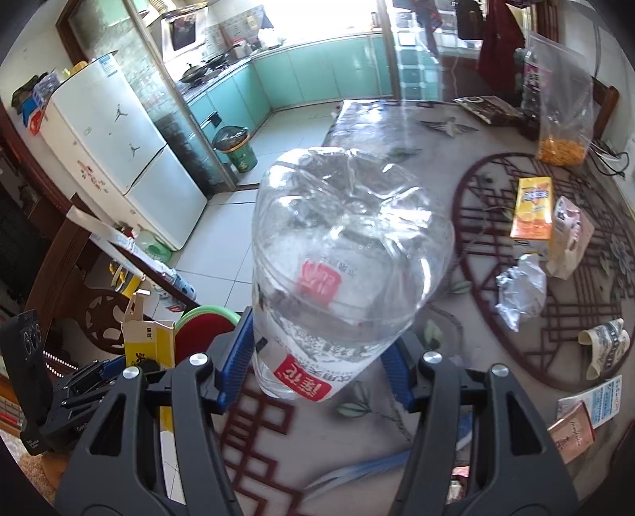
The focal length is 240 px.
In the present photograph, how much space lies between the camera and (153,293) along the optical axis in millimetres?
1426

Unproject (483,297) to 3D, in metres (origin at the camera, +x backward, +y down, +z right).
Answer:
(-0.225, 0.055, 0.190)

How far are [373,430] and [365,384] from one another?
0.165 ft

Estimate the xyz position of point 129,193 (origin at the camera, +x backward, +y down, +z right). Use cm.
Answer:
(-111.8, -33.0, -111.4)

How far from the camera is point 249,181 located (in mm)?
1796

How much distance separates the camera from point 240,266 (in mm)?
1332

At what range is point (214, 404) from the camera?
6.1 centimetres

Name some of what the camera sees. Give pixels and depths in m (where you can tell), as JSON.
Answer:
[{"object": "orange juice carton", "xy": [532, 208]}, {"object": "clear crumpled plastic bottle", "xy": [349, 246]}, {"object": "bin", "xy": [206, 322], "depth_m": 0.420}, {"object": "patterned table", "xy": [468, 222], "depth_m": 0.283}, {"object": "pink carton", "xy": [572, 238]}, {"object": "box", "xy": [149, 345], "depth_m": 0.161}]

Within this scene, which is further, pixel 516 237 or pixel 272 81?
pixel 272 81

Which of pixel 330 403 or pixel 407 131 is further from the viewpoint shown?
pixel 407 131

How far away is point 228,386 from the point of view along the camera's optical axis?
0.234 ft

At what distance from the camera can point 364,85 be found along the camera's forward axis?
2029mm

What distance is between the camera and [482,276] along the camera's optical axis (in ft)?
0.783

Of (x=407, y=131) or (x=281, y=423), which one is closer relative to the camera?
(x=281, y=423)

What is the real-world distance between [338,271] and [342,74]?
8.591 ft

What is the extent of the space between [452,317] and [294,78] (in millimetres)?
2703

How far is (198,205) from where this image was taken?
1.690 meters

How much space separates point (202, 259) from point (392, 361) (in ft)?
5.158
